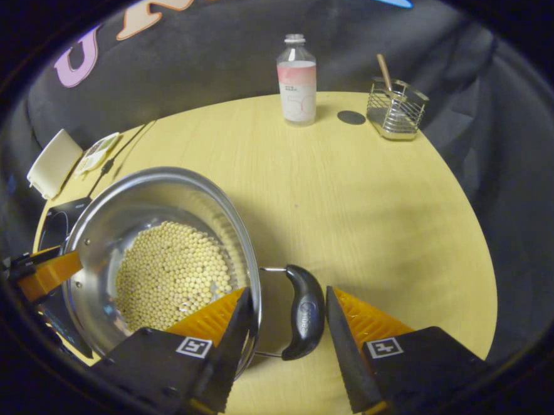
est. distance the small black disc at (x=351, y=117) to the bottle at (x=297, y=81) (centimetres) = 16.2
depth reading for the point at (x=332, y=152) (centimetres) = 31.5
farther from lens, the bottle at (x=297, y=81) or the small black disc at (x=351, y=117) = small black disc
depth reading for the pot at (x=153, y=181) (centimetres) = 20.3
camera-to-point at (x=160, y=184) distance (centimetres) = 20.7
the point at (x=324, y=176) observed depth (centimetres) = 28.6
